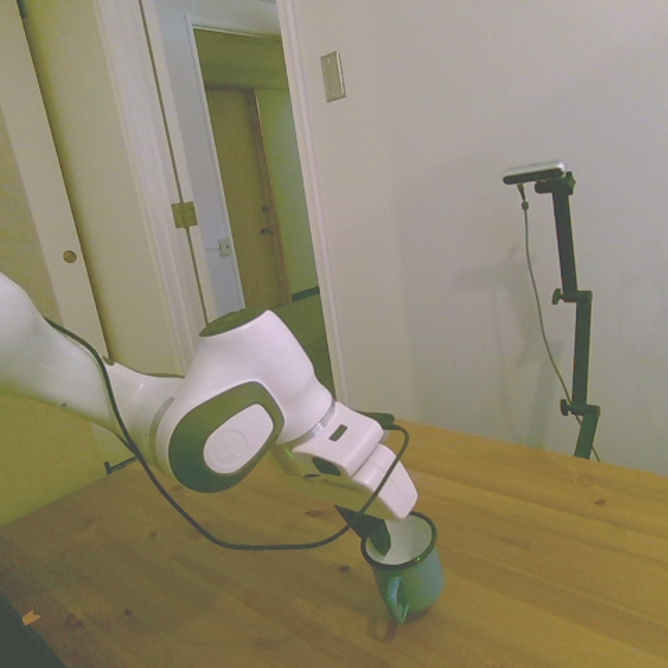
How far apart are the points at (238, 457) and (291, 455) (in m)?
0.082
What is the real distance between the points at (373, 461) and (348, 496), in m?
0.077
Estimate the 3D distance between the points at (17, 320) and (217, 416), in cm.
16.8
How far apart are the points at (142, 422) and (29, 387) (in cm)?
10.1
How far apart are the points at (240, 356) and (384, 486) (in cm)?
19.0
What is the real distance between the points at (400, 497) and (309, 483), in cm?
13.6
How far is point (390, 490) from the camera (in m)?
0.541
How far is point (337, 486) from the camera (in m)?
0.596
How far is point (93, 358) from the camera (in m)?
0.524
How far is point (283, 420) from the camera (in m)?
0.517
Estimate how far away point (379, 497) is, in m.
0.538
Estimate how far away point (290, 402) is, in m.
0.533
